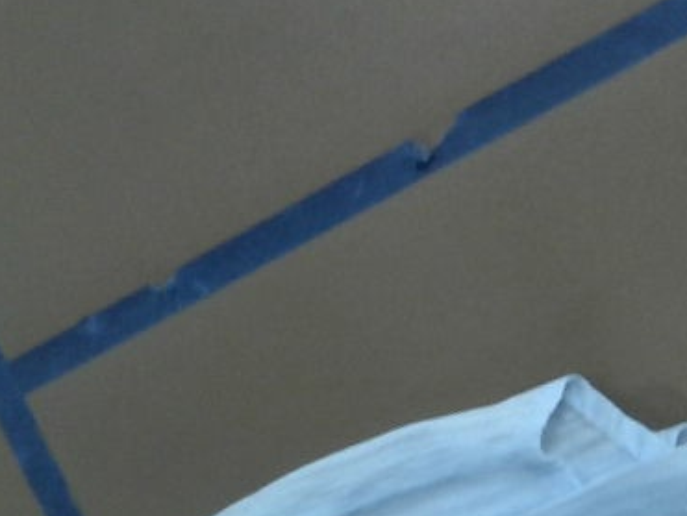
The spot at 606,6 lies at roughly 7.5 inches from the camera.
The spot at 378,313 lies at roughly 7.8 inches from the camera.
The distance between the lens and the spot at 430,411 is 7.7 inches.
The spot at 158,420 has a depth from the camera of 8.4 inches.
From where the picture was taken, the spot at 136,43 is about 8.6 inches away.
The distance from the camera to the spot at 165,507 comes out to 8.3 inches.
